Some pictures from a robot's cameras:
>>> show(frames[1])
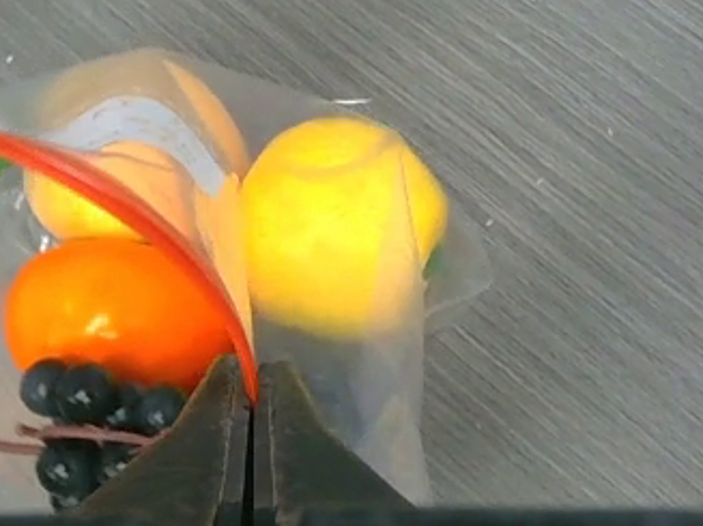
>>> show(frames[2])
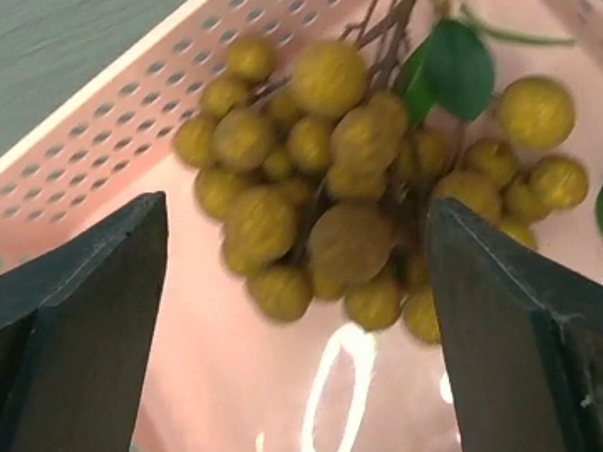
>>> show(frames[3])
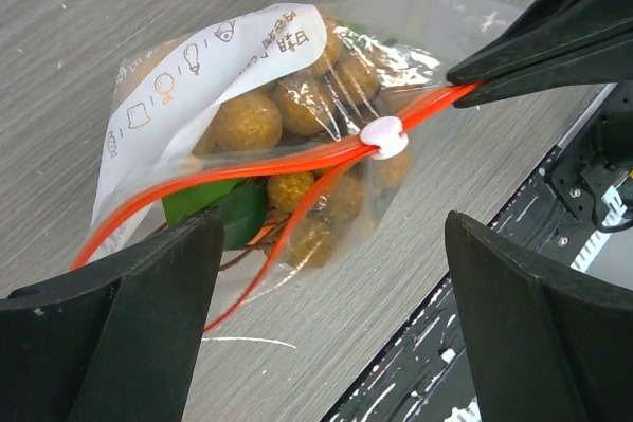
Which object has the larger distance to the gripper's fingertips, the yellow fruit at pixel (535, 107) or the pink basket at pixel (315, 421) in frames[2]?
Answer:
the pink basket
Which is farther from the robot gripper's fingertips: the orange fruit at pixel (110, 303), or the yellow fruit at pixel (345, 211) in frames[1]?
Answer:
the yellow fruit
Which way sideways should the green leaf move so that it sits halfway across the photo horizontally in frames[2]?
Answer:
left
